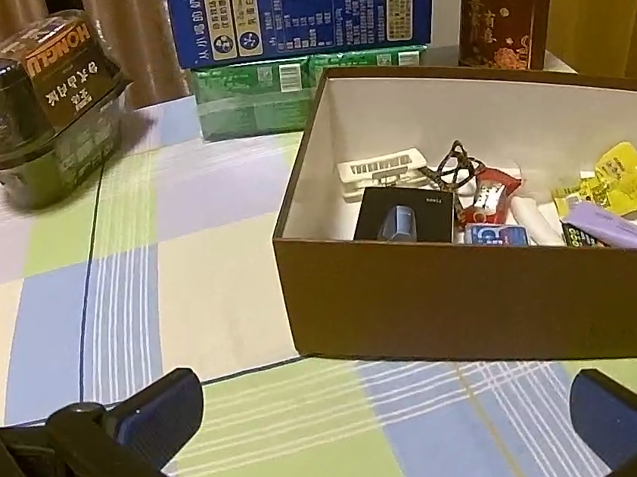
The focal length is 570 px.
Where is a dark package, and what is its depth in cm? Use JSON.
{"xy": [396, 215], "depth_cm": 47.7}
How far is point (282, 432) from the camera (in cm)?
38.9
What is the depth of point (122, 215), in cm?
56.5
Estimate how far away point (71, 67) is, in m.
0.539
